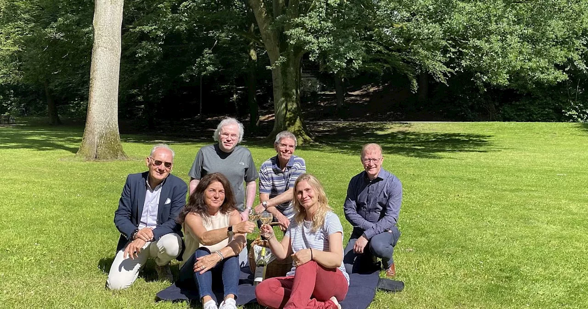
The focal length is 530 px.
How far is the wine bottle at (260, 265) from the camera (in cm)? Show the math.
Edges: (262, 246), (258, 284)
True size ≈ 33.3 cm
Size in pixels = sqrt((262 - 258)^2 + (284 - 246)^2) = 38 px
Depth = focal length * true size / size in pixels = 530 * 33.3 / 38 = 464.4 cm
